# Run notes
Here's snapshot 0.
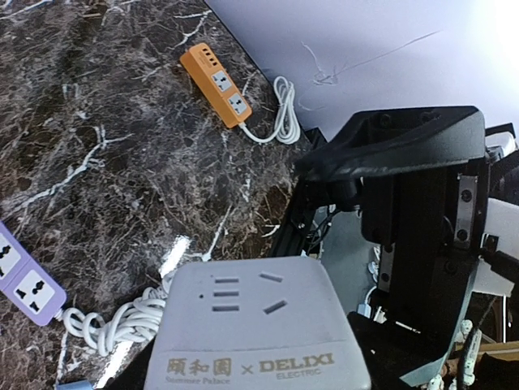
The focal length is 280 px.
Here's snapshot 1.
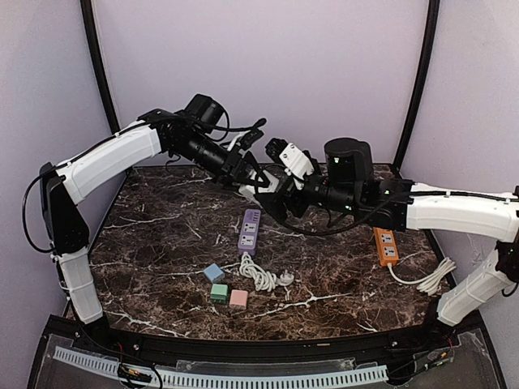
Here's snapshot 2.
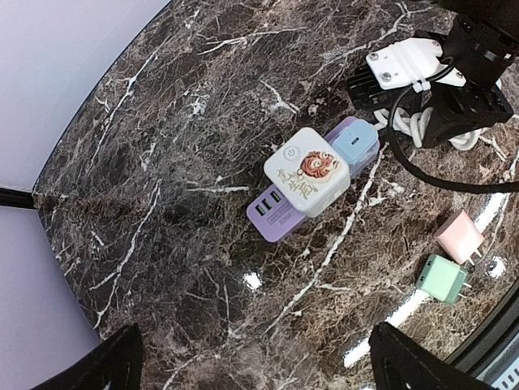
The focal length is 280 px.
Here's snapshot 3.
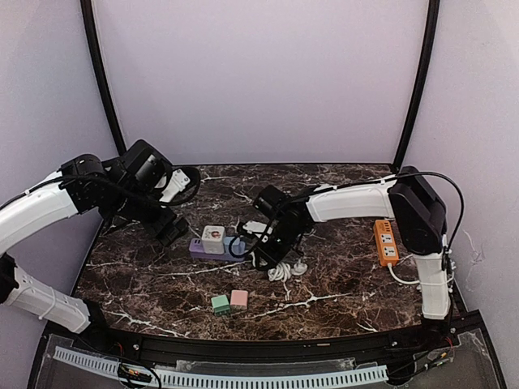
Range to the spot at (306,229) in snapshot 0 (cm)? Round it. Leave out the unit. 60
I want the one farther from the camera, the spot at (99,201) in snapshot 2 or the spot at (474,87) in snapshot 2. spot at (99,201) in snapshot 2
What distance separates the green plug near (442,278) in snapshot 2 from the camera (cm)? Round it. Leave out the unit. 23
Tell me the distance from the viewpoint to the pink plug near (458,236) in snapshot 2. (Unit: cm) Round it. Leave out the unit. 23
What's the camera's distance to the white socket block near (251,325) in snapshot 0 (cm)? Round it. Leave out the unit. 7
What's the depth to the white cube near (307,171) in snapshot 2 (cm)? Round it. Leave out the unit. 22
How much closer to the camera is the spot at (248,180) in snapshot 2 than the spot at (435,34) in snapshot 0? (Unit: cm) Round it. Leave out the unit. 9
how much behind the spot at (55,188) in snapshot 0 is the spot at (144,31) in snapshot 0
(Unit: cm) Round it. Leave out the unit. 12
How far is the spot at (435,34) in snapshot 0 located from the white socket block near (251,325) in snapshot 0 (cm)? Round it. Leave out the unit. 65
